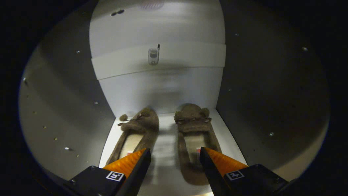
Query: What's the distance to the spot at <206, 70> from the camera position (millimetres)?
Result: 249 mm
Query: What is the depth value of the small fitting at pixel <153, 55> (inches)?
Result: 9 in
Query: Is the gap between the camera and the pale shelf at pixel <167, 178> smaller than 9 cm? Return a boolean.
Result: False
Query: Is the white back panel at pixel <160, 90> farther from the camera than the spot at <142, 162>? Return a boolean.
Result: True
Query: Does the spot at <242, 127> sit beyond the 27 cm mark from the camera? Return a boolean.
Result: False
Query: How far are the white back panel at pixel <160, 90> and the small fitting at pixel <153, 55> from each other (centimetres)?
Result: 10 cm
